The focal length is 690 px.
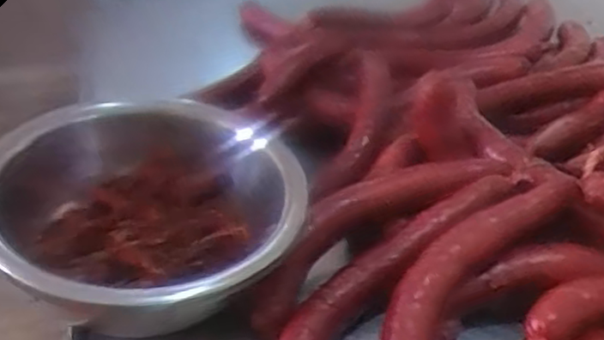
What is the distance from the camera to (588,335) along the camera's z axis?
58.9cm

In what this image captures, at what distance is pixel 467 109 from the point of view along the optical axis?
29.99 inches

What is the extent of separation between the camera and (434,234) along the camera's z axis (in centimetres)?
66.6

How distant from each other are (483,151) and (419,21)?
483 millimetres

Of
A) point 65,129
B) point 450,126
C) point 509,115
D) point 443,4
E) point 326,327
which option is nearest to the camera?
point 326,327

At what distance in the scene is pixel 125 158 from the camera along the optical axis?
0.731 metres

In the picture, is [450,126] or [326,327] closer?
[326,327]

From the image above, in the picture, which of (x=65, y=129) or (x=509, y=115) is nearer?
(x=65, y=129)

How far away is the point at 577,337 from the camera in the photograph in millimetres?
589

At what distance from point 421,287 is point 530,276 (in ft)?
0.440

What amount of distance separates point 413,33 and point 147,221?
0.625 meters

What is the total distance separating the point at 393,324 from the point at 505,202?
0.187 metres

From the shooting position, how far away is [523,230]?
2.269 ft

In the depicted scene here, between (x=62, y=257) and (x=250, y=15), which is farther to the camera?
(x=250, y=15)

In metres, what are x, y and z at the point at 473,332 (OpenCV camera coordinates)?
(0.162, 0.154, 0.655)

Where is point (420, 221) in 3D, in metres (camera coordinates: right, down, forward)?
(0.114, 0.049, 0.665)

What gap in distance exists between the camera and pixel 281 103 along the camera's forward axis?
0.857 metres

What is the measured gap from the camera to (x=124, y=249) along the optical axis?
638 millimetres

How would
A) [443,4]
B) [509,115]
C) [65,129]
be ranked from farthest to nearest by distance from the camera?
[443,4] > [509,115] > [65,129]

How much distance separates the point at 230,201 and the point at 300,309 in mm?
162

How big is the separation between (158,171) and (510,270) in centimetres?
37.1

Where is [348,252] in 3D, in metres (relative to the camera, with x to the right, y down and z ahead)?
(0.048, 0.086, 0.713)

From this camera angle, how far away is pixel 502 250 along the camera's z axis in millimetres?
665
